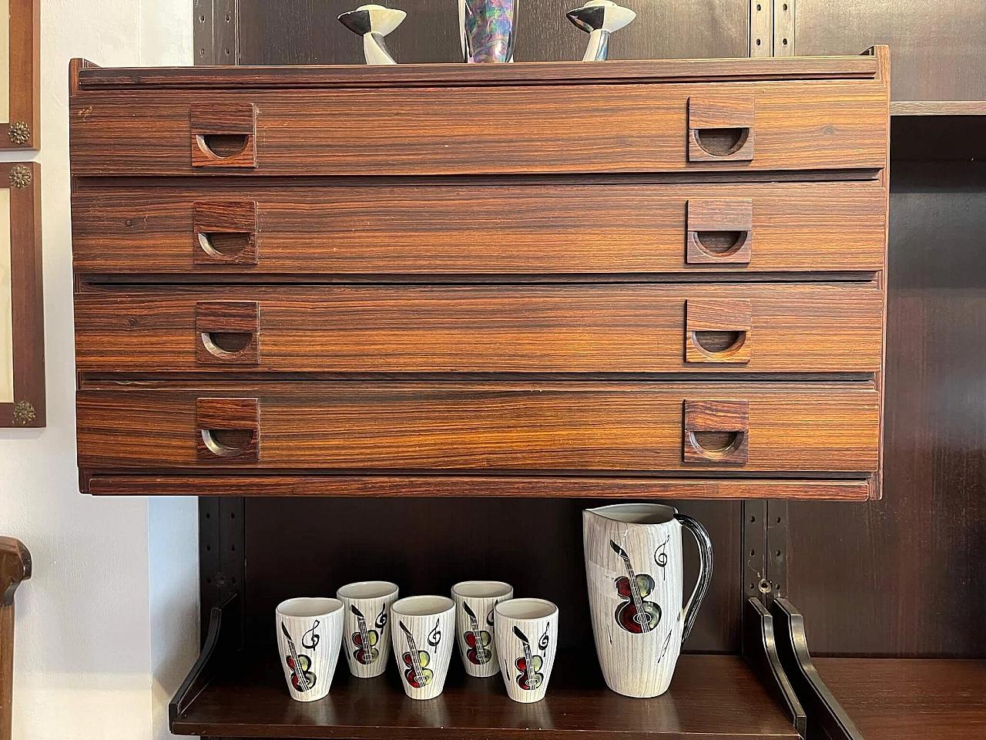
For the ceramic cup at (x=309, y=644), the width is 0.07 meters.
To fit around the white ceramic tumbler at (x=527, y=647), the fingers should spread 0.07 meters.
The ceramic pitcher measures 0.14 meters across.
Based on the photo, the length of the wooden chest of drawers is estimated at 0.84 meters.
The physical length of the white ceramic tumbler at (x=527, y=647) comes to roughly 0.12 meters.
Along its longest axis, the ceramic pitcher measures 0.23 meters.
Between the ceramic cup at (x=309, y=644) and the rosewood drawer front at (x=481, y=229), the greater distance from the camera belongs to the ceramic cup.
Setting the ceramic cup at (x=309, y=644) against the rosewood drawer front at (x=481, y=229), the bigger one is the rosewood drawer front.
